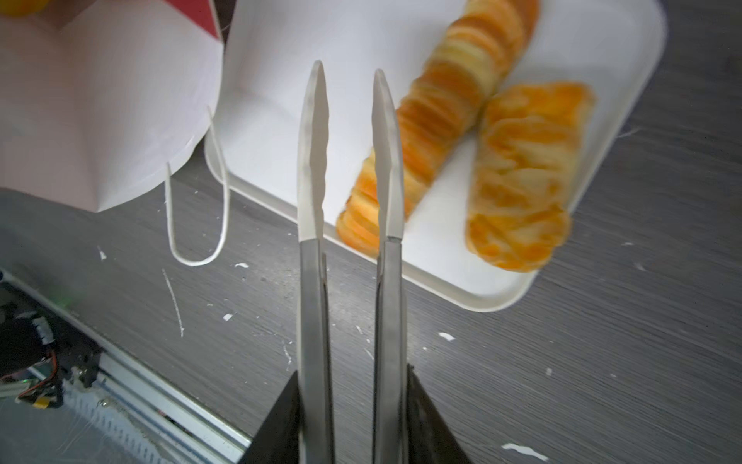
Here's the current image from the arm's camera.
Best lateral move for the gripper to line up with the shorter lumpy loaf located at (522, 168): right.
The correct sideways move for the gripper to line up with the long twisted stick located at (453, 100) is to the right.
